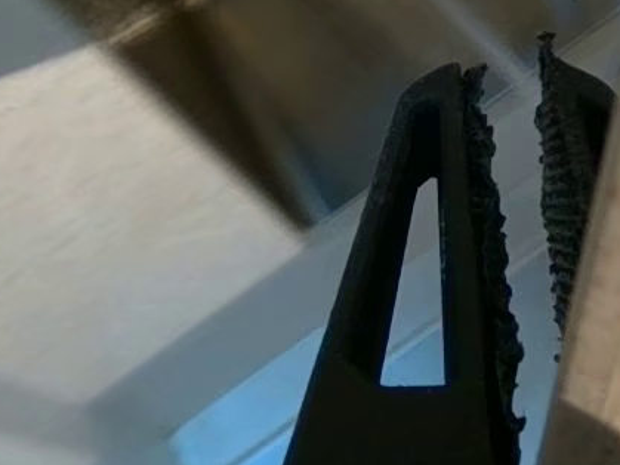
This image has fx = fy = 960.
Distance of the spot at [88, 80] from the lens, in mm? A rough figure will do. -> 384
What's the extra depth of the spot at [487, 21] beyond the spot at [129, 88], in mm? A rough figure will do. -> 200
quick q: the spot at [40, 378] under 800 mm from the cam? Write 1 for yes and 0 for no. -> 1
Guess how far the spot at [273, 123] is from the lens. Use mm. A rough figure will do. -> 620
